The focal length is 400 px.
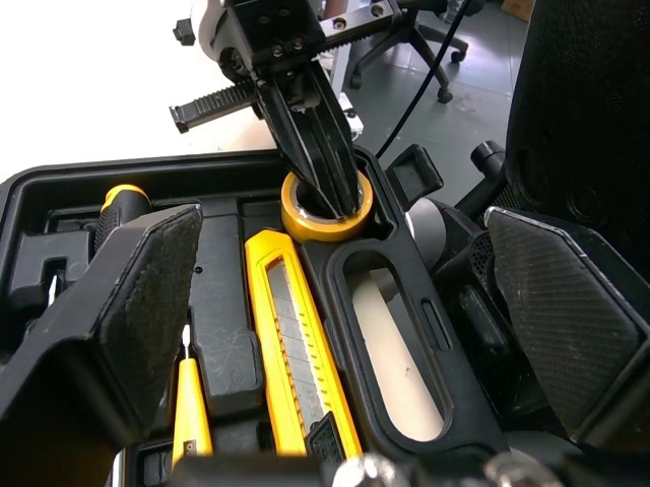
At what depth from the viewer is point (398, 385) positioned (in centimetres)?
17.9

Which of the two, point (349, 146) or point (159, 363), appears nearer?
point (159, 363)

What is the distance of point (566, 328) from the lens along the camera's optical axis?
7.1 cm

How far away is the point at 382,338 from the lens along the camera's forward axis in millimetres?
195

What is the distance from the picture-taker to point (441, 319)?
0.19m

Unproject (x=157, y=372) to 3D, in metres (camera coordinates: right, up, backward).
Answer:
(-0.030, -0.024, -0.072)

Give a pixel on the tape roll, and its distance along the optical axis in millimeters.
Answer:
(302, 220), 213 millimeters

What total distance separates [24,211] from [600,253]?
0.805ft

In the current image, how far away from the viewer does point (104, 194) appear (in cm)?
22.4

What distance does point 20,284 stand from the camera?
174 mm

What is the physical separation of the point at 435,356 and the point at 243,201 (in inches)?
5.43

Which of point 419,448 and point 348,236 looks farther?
point 348,236

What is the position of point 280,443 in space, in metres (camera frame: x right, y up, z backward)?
(-0.017, -0.077, -0.151)

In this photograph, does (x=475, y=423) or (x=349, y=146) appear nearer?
(x=475, y=423)

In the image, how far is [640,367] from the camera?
57 millimetres

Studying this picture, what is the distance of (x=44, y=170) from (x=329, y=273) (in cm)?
16.4

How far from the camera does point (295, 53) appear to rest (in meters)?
0.20

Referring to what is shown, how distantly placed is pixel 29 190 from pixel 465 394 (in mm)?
241
